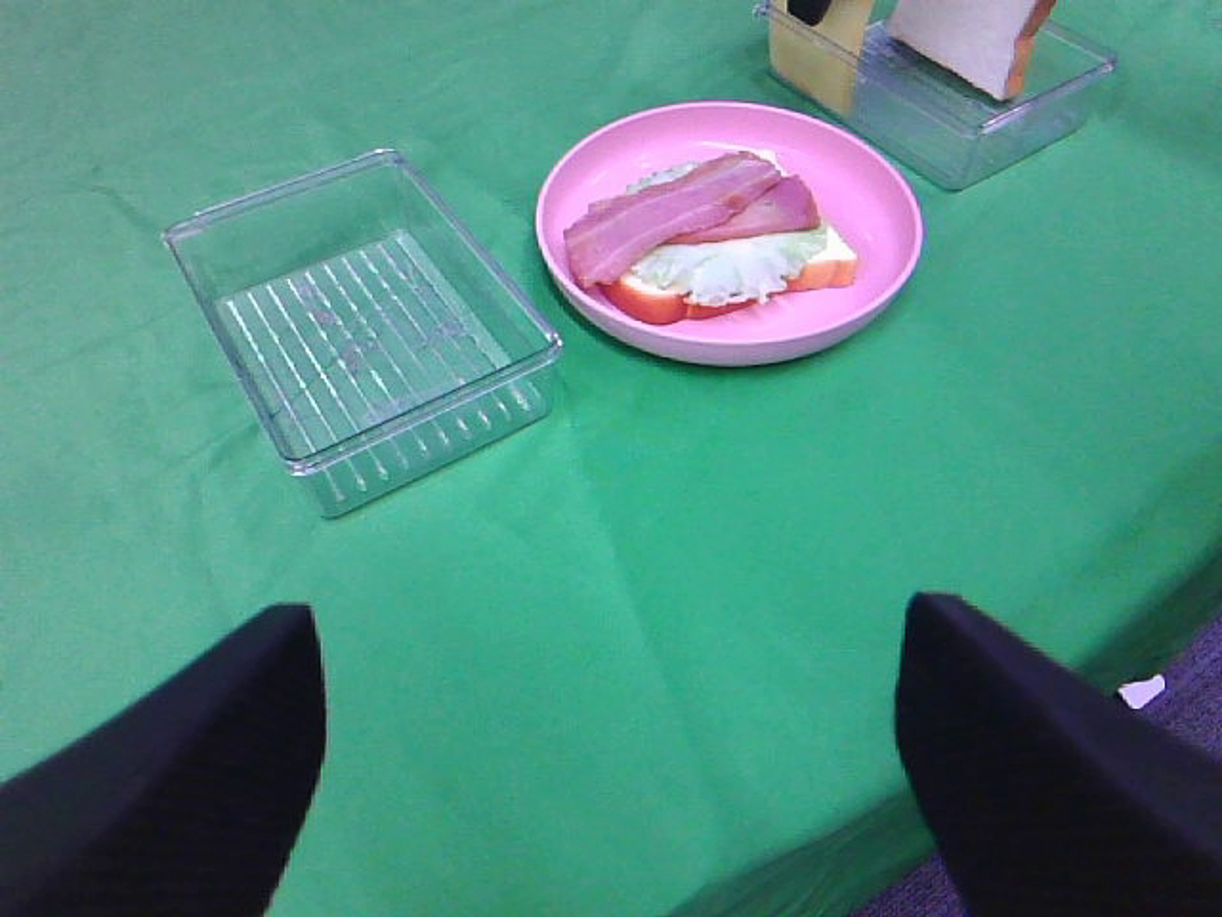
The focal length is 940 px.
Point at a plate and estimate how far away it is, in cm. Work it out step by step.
Pixel: (860, 190)
Opposite edges: (537, 233), (921, 233)
Apparent span = 921 − 537 = 384 px
True span ≈ 20.8 cm
Distance = focal length × true span ÷ apparent span = 940 × 20.8 ÷ 384 = 50.9 cm
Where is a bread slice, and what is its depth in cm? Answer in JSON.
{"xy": [978, 39], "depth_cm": 62.8}
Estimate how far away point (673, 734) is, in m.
0.362
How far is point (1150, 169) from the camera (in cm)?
58.9
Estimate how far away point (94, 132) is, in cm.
63.6
